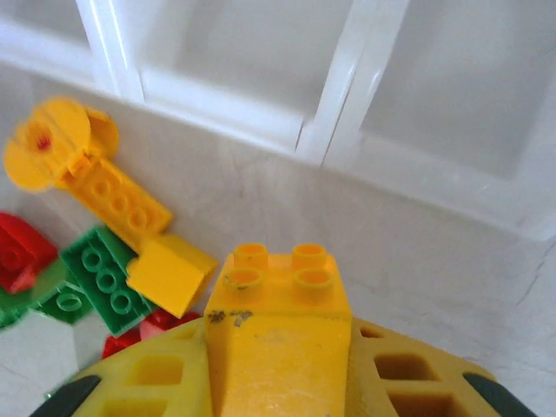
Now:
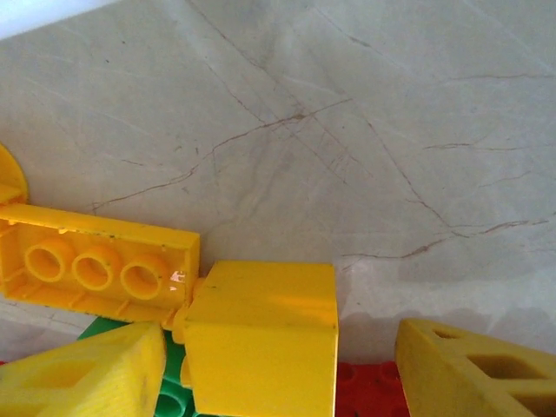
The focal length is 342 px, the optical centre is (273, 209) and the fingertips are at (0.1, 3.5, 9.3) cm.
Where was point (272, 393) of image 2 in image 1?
[163, 288]
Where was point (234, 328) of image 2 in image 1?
[166, 252]
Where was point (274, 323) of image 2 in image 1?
[183, 257]
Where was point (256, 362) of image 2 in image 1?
[166, 270]
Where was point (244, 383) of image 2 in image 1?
[155, 277]
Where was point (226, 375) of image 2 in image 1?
[150, 270]
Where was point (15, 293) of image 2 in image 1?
[75, 193]
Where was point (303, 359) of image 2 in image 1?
[185, 278]
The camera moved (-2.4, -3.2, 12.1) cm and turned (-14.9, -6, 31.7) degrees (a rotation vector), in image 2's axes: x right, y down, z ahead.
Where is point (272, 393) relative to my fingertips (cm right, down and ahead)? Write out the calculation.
Match in image 1: (163, 288)
Lens distortion: small
Corrected for the turn = (163, 288) rotated by (14.9, 6, -31.7) degrees = (234, 235)
Disparity in y = 235 − 393 = -158 px
Pixels from centre = 235 − 209 = 26 px
Depth = (focal length × move down − pixels from centre × move ahead) / disparity = (342 × (-3.2) − 26 × 12.1) / (-158) = (-1094.4 − 314.6) / (-158) = -1409 / (-158) = 8.9 cm
Right of the camera = (x − centre x) × depth / focal length = (272 − 273) × 8.9 / 342 = 0.0 cm
Down from the camera = (y − centre y) × depth / focal length = (393 − 209) × 8.9 / 342 = 4.8 cm
Offset = (right, down, depth) − fingertips = (0.0, 4.8, 8.9) − (0.1, 3.5, 9.3) = (-0.1, 1.3, -0.4) cm
Between the fingers? yes
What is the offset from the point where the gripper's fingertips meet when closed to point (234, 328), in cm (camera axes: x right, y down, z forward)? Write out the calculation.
Match in image 1: (166, 252)
Lens distortion: small
Corrected for the turn = (166, 252) rotated by (14.9, 6, -31.7) degrees = (217, 205)
Disparity in y = 205 − 328 = -123 px
Pixels from centre = 205 − 209 = -4 px
Depth = (focal length × move down − pixels from centre × move ahead) / disparity = (342 × (-3.2) − (-4) × 12.1) / (-123) = (-1094.4 − (-48.4)) / (-123) = -1046 / (-123) = 8.5 cm
Right of the camera = (x − centre x) × depth / focal length = (234 − 273) × 8.5 / 342 = -1.0 cm
Down from the camera = (y − centre y) × depth / focal length = (328 − 209) × 8.5 / 342 = 3.0 cm
Offset = (right, down, depth) − fingertips = (-1.0, 3.0, 8.5) − (0.1, 3.5, 9.3) = (-1.1, -0.5, -0.8) cm
Between the fingers? yes
